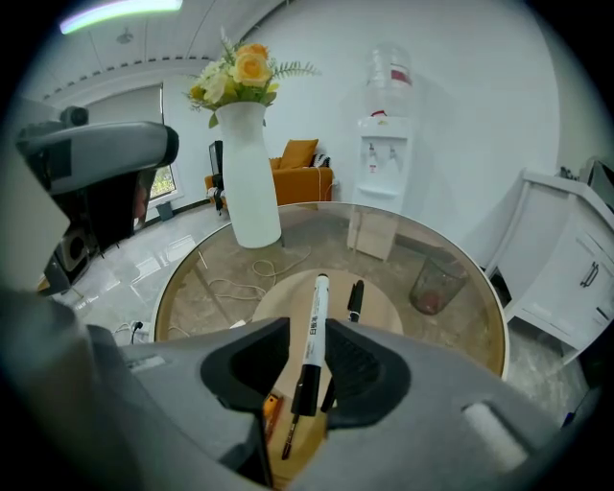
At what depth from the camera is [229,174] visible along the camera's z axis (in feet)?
0.636

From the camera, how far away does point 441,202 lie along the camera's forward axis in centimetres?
74.7

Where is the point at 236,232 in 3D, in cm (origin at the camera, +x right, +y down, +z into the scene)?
(-13.8, -2.4, 25.4)

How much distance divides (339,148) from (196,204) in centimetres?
284.4

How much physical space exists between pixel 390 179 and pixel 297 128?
112.9 cm

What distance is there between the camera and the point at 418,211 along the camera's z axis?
87.9cm

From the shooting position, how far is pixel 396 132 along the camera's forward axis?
1.786 ft

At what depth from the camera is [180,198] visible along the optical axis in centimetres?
215.7

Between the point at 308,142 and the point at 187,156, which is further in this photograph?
the point at 187,156

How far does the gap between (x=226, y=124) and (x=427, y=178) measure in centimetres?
110.9

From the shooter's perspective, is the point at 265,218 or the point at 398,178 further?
the point at 398,178

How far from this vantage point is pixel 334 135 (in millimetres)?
1046

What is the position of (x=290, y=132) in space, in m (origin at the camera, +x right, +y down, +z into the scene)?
(-0.208, -1.198, 1.308)

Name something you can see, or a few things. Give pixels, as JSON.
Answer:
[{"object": "white marker", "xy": [316, 316]}, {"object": "shorter black marker", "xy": [355, 300]}]

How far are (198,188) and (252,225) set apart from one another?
313.3 cm

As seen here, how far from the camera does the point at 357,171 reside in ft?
2.560

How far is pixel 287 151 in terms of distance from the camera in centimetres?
128.5
